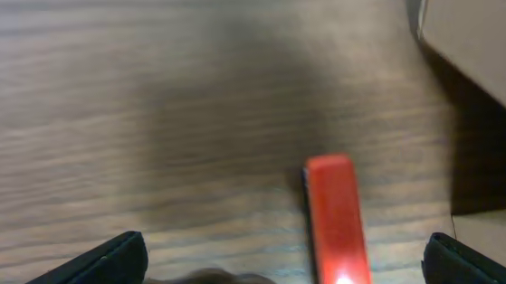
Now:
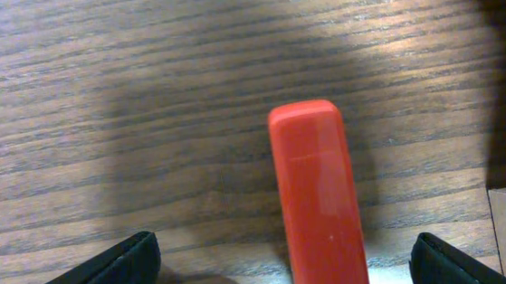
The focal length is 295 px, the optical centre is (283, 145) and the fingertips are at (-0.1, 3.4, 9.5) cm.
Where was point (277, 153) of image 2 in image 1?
[314, 187]
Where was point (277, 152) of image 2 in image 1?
[314, 186]
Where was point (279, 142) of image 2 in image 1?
[315, 180]
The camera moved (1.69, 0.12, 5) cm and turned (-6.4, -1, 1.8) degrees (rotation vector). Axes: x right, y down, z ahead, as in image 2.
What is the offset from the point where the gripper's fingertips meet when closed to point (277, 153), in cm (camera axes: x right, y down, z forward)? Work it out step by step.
Same point in image 1: (314, 187)
Lens distortion: small
With the camera's turn undone = (314, 187) rotated by (6.4, 1, -1.8) degrees = (320, 153)
Parallax in x = 320 - 277 = 43 px
Pixels from centre = 320 - 283 = 37 px
Depth = (focal length * move right - pixels from centre * move ahead) / parallax = (295 * 1.69 - 37 * 5) / 43 = (498.55 - 185) / 43 = 313.55 / 43 = 7.3 cm
Right of the camera = (x - centre x) * depth / focal length = (277 - 283) * 7.3 / 295 = -0.1 cm
Down from the camera = (y - centre y) * depth / focal length = (153 - 145) * 7.3 / 295 = 0.2 cm
From the fingertips = (right, down, depth) - fingertips = (-0.1, 0.2, 7.3) - (-0.1, 3.4, 9.5) = (0.0, -3.2, -2.2) cm
Between the fingers? no
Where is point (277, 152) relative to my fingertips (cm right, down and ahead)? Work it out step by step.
Same point in image 1: (314, 186)
Lens distortion: small
With the camera's turn undone = (314, 186) rotated by (6.4, 1, -1.8) degrees = (320, 152)
Parallax in x = 320 - 277 = 43 px
Pixels from centre = 320 - 283 = 37 px
Depth = (focal length * move right - pixels from centre * move ahead) / parallax = (295 * 1.69 - 37 * 5) / 43 = (498.55 - 185) / 43 = 313.55 / 43 = 7.3 cm
Right of the camera = (x - centre x) * depth / focal length = (277 - 283) * 7.3 / 295 = -0.1 cm
Down from the camera = (y - centre y) * depth / focal length = (152 - 145) * 7.3 / 295 = 0.2 cm
From the fingertips = (right, down, depth) - fingertips = (-0.1, 0.2, 7.3) - (-0.1, 3.4, 9.5) = (0.0, -3.2, -2.2) cm
Between the fingers? no
